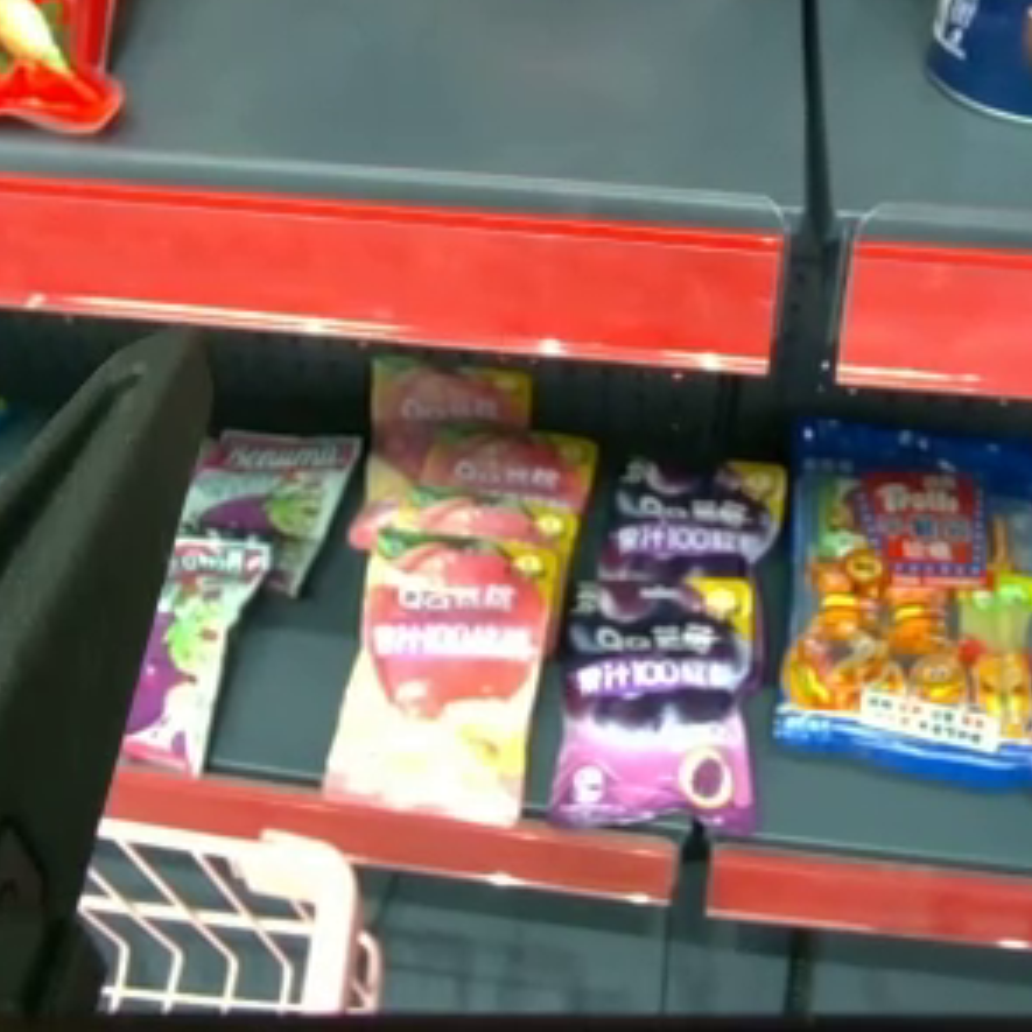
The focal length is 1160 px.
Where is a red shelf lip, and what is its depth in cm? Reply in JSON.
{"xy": [610, 292], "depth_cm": 33.3}
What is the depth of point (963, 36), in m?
0.36
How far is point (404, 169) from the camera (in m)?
0.34
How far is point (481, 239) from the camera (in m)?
0.33
